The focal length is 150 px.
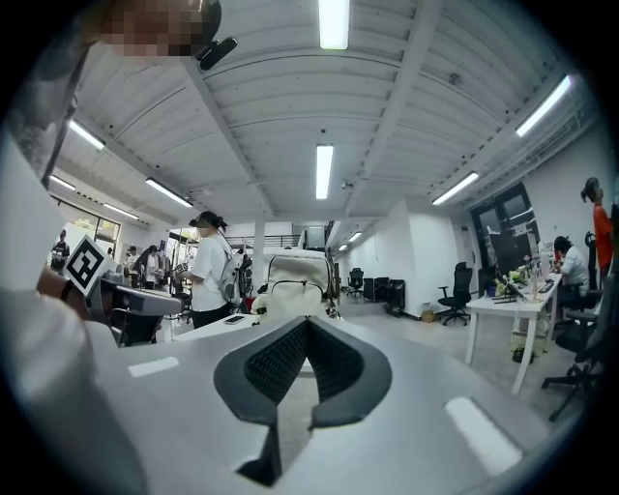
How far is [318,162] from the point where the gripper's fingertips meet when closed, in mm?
2001

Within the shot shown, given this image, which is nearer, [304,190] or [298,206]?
[304,190]

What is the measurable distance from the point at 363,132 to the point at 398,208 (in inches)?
93.02

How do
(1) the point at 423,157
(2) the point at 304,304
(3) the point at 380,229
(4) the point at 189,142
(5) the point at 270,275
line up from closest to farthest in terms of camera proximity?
(2) the point at 304,304 → (5) the point at 270,275 → (4) the point at 189,142 → (1) the point at 423,157 → (3) the point at 380,229

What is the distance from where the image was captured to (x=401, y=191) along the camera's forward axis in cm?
297.8

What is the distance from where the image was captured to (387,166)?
2.27 m

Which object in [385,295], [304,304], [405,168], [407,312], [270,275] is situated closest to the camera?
[304,304]

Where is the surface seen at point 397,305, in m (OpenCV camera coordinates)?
(2.184, 1.473, 3.027)

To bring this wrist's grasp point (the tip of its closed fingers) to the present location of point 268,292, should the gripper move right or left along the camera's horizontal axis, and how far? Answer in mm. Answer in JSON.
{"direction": "left", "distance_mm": 180}

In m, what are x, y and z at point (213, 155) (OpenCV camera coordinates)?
(-1.520, -1.454, 1.886)

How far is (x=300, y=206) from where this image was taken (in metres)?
3.83

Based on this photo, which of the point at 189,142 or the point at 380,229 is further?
the point at 380,229

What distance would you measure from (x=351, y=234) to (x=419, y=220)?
223.9 centimetres

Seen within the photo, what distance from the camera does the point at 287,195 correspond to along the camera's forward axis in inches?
130.21

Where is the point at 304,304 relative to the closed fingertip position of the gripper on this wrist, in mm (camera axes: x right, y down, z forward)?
(-7, 204, 499)

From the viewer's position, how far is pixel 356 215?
4016mm

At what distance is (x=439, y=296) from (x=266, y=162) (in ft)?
14.64

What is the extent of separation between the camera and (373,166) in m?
2.04

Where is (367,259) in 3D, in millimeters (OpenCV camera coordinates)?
(2016, 493, 4695)

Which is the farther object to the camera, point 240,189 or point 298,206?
point 298,206

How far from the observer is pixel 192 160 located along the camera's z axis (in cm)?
191.0

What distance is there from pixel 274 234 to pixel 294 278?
4.20 meters

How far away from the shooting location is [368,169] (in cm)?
217.9

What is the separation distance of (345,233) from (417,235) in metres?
2.35

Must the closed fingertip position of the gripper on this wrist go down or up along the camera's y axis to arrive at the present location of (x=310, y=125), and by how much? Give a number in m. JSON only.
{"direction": "up", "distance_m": 1.609}

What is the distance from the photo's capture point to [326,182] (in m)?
2.15

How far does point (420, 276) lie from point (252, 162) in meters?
4.01
